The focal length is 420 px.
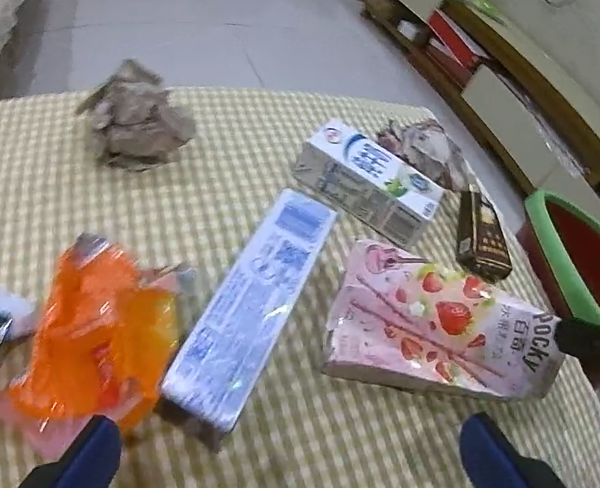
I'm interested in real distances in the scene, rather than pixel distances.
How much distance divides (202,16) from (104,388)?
5.411ft

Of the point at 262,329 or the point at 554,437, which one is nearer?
the point at 262,329

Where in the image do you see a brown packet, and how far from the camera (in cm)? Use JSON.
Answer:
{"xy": [483, 237], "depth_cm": 33.6}

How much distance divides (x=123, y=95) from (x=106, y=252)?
0.121m

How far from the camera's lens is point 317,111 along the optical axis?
0.403 m

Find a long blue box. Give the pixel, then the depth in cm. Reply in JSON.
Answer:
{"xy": [251, 308], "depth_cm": 19.4}

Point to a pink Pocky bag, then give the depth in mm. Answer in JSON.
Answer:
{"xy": [432, 325], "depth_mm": 234}

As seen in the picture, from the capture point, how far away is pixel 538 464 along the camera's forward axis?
0.075m

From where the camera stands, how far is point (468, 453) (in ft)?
0.315

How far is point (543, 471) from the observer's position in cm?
7.3

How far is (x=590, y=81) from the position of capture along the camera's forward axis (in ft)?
4.311

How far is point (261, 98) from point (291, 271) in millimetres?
234

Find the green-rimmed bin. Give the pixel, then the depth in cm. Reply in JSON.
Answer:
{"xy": [545, 213], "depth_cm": 37.5}

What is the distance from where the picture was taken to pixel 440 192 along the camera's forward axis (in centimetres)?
32.3

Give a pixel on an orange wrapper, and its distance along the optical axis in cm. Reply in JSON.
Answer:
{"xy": [97, 336], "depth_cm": 15.9}

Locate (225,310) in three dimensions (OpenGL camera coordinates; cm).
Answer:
(-3.4, -3.0, -18.8)

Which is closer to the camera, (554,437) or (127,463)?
(127,463)

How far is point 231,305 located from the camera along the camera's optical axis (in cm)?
19.1

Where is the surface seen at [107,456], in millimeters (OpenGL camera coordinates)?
(-51, -55, -92)

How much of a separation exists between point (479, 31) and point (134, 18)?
4.177 ft

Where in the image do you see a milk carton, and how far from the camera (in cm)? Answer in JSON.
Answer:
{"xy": [370, 182], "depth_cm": 30.0}

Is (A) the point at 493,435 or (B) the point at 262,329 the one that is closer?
(A) the point at 493,435

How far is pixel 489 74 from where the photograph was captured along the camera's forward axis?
4.406ft
